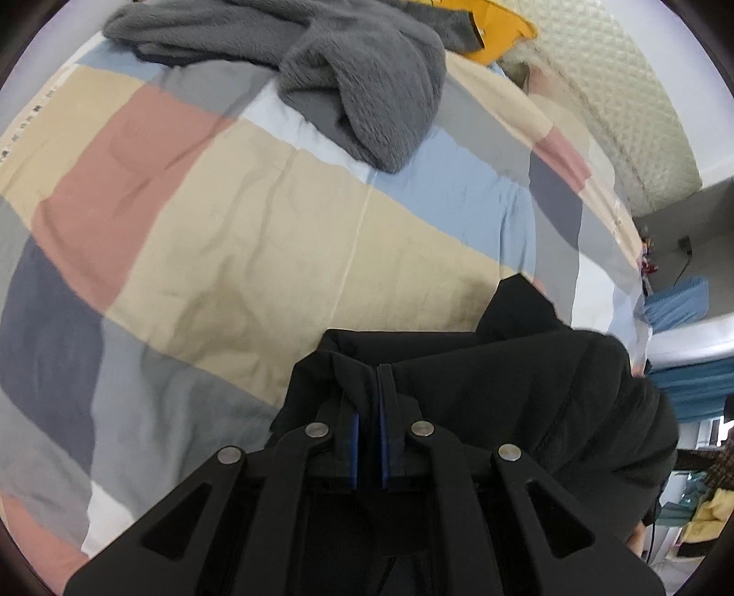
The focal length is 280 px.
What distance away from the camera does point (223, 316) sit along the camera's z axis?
7.69 inches

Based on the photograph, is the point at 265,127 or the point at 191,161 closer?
the point at 191,161

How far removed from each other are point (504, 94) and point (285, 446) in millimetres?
616

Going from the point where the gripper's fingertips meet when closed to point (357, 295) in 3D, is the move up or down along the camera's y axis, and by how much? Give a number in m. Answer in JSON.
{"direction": "up", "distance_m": 0.041}

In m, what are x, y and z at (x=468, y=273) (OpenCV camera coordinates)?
(0.119, -0.034, 0.306)

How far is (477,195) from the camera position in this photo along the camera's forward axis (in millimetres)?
340

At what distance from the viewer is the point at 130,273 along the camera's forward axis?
0.168 metres

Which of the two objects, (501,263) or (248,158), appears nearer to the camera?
(248,158)

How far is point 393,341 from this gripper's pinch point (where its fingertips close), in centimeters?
8.6

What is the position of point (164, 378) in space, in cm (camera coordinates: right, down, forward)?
(-14.4, 5.5, 16.2)

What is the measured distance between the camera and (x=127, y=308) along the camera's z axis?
160 mm

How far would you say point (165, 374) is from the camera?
0.163 meters

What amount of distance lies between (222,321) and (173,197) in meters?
0.127

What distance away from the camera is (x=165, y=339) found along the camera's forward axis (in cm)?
16.9

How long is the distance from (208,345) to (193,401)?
0.044m

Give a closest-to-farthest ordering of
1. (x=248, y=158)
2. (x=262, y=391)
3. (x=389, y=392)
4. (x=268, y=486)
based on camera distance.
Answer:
(x=268, y=486) → (x=389, y=392) → (x=262, y=391) → (x=248, y=158)

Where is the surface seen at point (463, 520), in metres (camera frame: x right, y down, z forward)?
(0.021, 0.045, 0.043)

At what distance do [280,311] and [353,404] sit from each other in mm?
145

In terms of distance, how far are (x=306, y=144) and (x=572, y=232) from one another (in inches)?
20.32

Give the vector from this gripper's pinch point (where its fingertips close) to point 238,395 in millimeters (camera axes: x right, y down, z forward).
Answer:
(-95, 36, 61)

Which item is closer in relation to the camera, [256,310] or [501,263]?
[256,310]

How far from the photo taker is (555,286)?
1.270ft

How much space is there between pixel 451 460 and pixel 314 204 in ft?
0.801

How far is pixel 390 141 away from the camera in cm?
27.2

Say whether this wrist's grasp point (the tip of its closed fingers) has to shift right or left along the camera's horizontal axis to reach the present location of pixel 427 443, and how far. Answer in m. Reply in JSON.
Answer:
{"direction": "right", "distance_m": 0.018}

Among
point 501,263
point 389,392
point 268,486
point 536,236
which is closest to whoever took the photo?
point 268,486

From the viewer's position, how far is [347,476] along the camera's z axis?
0.063 meters
